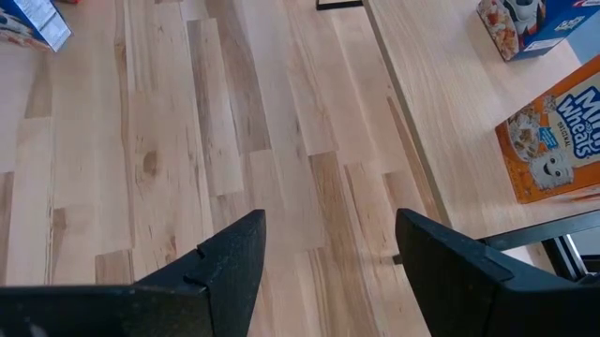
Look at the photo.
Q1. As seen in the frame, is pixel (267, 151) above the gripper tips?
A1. Yep.

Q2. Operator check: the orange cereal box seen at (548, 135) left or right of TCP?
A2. right

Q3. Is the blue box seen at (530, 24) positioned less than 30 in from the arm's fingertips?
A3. Yep.

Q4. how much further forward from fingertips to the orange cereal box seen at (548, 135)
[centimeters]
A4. 11.5

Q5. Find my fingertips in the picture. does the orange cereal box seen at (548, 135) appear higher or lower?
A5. Higher.

